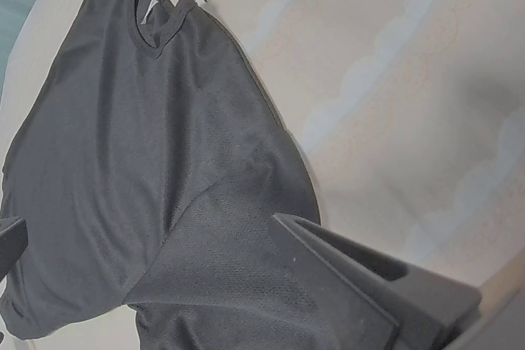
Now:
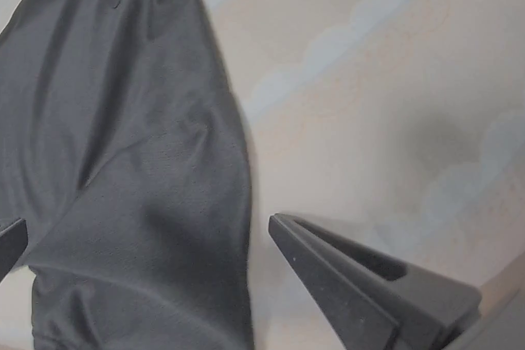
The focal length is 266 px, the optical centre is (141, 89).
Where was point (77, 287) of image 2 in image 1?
[180, 314]
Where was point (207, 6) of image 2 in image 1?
[245, 50]
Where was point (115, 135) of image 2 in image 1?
[188, 179]
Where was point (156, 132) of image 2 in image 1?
[226, 174]
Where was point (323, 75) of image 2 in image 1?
[359, 105]
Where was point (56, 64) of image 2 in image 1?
[111, 117]
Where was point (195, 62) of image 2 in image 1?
[248, 108]
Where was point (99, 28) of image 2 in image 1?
[146, 79]
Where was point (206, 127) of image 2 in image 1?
[270, 165]
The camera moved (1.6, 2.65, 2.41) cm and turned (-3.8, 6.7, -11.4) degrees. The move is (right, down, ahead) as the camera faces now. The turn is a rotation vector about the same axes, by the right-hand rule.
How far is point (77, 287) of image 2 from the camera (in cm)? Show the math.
Same point in image 1: (180, 314)
Lens distortion: too large to triangulate
Estimated depth ≈ 12.6 cm
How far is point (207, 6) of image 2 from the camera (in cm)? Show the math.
Same point in image 1: (245, 50)
Lens distortion: small
Corrected for the turn = (245, 50) rotated by (3.8, -6.7, 11.4) degrees = (219, 52)
Parallax in y = 52 - 6 = 46 px
Pixels from centre = 52 - 89 = -37 px
Depth = (focal length * move down - pixels from centre * move ahead) / parallax = (266 * 2.65 - (-37) * 2.41) / 46 = (704.9 - (-89.17)) / 46 = 794.07 / 46 = 17.3 cm
